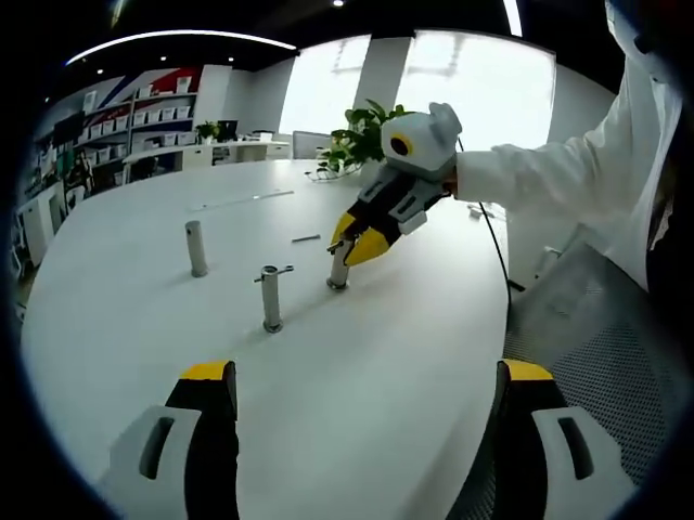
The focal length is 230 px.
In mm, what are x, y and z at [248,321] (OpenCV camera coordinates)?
(-109, 54, 197)

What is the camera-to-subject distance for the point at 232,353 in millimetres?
161

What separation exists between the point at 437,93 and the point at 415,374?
2773 mm

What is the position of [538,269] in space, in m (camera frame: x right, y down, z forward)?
(1.438, 0.034, 1.468)

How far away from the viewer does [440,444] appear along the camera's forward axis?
0.126m

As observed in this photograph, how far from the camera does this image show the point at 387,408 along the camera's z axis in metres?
0.152

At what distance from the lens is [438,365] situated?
198 mm

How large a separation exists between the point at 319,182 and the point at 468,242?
20.61 inches

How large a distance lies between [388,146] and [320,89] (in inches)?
148.57

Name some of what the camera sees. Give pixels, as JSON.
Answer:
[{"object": "grey mesh chair", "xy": [607, 359]}]

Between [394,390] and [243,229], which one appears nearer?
[394,390]

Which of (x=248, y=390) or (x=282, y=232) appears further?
(x=282, y=232)

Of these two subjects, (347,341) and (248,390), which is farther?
(347,341)

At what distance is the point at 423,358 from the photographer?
204mm

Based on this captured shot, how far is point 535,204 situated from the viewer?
23.6cm

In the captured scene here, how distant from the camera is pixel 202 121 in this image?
3.289 metres

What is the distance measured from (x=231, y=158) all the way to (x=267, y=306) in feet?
14.503

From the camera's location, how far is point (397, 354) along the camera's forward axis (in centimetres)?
20.2
